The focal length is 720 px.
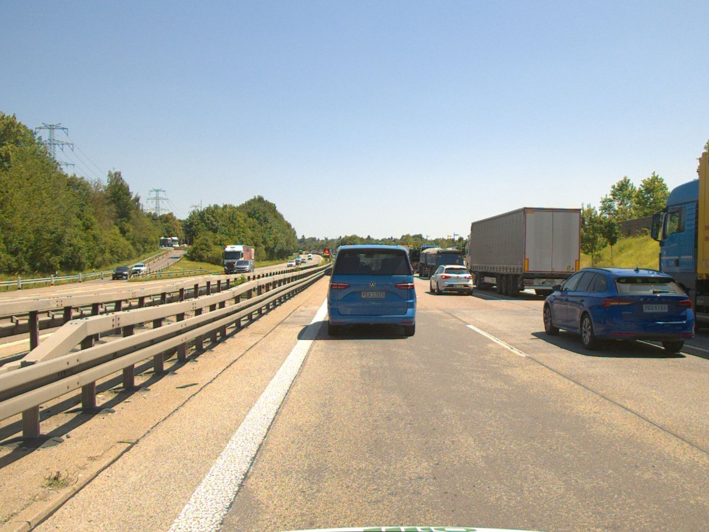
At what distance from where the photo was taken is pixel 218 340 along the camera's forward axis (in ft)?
47.5

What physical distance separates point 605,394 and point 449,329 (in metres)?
8.12

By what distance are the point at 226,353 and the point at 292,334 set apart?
309 cm

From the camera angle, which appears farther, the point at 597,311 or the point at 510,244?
the point at 510,244

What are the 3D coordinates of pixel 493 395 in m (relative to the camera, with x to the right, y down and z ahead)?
(1.61, 1.43, 8.22)

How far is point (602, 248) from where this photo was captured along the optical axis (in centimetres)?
6542

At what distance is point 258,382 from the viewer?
9.36 metres

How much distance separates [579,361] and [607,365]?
60cm

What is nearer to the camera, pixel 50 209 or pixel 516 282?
pixel 516 282

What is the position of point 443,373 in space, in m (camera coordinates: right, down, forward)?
(1.25, 1.44, 10.04)

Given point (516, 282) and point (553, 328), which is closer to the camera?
point (553, 328)

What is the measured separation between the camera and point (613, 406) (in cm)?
768

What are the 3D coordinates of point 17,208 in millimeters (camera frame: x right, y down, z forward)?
(-33303, -5466, 72004)

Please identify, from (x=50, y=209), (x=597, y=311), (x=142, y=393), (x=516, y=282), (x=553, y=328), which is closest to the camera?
(x=142, y=393)

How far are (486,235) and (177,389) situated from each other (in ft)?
108

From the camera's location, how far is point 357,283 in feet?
47.1

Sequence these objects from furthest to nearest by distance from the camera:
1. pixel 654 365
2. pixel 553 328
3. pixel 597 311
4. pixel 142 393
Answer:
1. pixel 553 328
2. pixel 597 311
3. pixel 654 365
4. pixel 142 393

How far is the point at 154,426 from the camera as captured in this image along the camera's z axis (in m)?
6.96

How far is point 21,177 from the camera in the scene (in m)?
77.3

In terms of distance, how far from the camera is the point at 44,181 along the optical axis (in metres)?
80.9

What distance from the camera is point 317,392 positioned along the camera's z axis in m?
8.48

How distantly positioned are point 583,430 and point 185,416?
12.8 ft

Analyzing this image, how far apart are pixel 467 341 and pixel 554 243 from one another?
61.4ft
